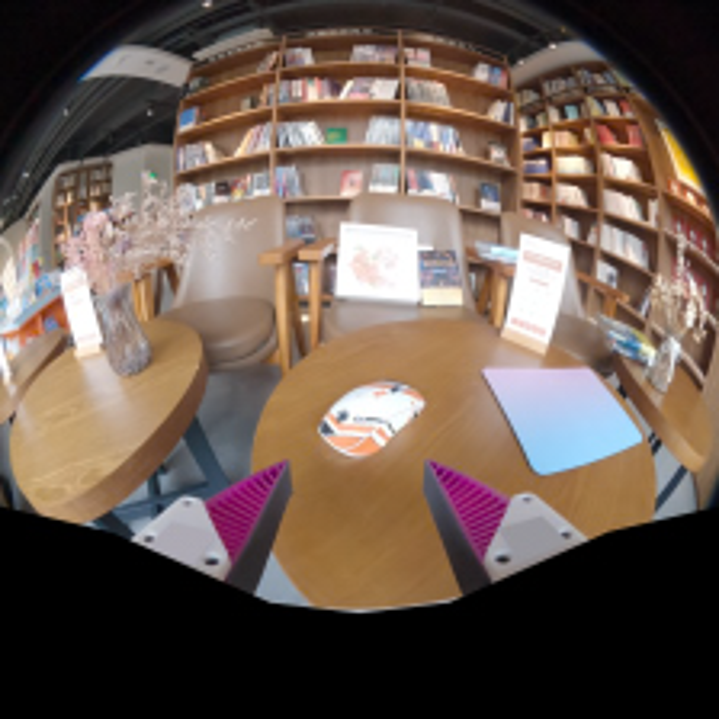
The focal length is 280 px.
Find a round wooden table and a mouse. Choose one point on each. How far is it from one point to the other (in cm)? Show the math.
Round wooden table: at (306, 483), depth: about 23.9 cm
Mouse: at (373, 418), depth: about 27.3 cm
Gap across the image: about 8.4 cm
Depth gap = 27.3 - 23.9 = 3.4 cm
Total distance = sqrt(gap across the image^2 + depth gap^2) = sqrt(8.4^2 + 3.4^2) = 9.1 cm
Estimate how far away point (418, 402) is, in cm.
31.3
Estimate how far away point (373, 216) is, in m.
0.968
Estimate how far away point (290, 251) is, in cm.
72.7
